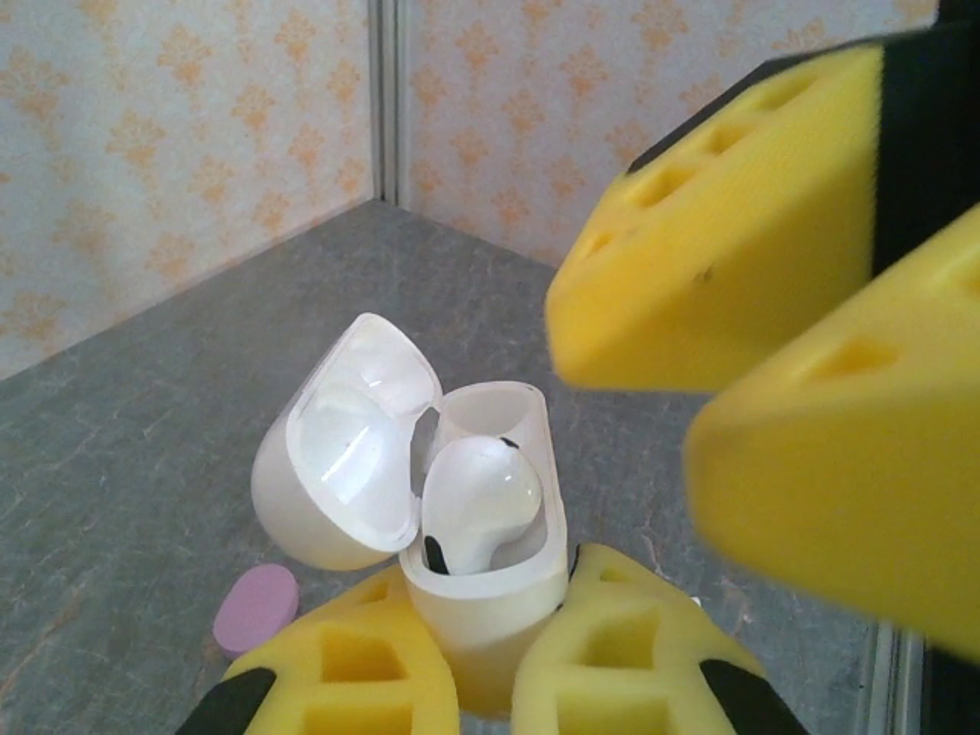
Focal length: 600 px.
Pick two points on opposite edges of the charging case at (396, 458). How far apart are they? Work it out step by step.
True size ≈ 4.5 cm
Edges: (307, 379), (561, 603)
Apparent size = √((561 - 307)² + (603 - 379)²) = 339 px
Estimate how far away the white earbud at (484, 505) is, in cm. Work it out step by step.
True size ≈ 1.5 cm
Edges: (421, 505), (539, 505)
Apparent size = 539 - 421 = 118 px
Distance = focal length × true size / apparent size = 600 × 1.5 / 118 = 7.6 cm
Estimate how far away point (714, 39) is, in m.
0.589
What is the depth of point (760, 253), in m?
0.091
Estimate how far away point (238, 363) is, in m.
0.576
